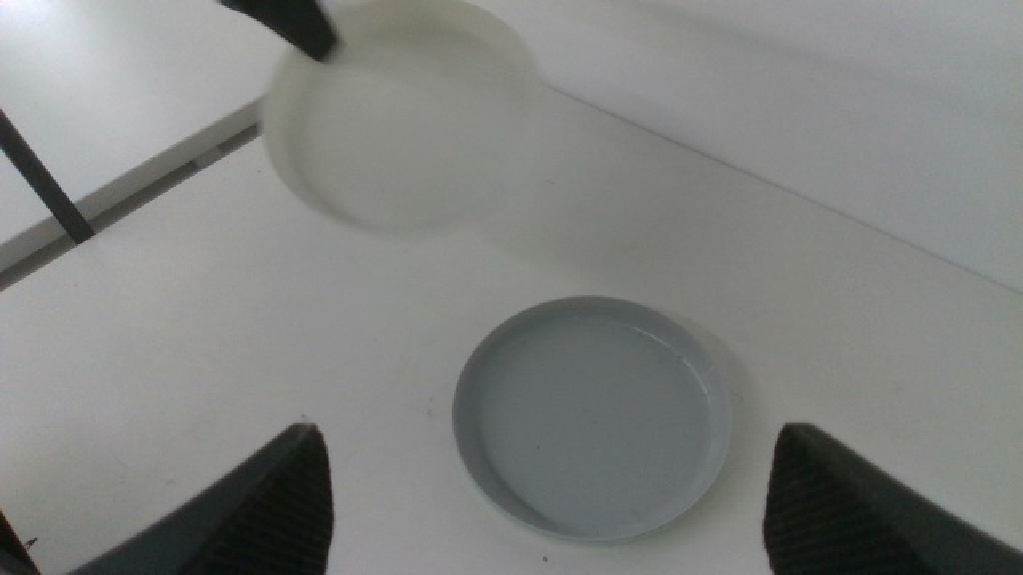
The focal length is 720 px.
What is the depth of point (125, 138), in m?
0.758
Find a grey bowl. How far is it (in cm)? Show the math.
Position in the image: (592, 419)
Endpoints: (470, 357), (715, 479)
Apparent size = √((715 − 470)² + (479 − 357)²) = 274 px
Physical size ≈ 18.0 cm
Distance from the camera = focal length × physical size ÷ apparent size = 720 × 18.0 ÷ 274 = 47.3 cm
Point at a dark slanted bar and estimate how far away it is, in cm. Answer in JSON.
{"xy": [39, 176], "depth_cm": 59.0}
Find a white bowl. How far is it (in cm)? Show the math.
Position in the image: (400, 111)
Endpoints: (285, 55), (511, 162)
Apparent size = √((511 − 285)² + (162 − 55)²) = 250 px
Physical size ≈ 16.5 cm
Distance from the camera = focal length × physical size ÷ apparent size = 720 × 16.5 ÷ 250 = 47.5 cm
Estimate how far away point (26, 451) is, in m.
0.514
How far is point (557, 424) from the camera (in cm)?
48.9
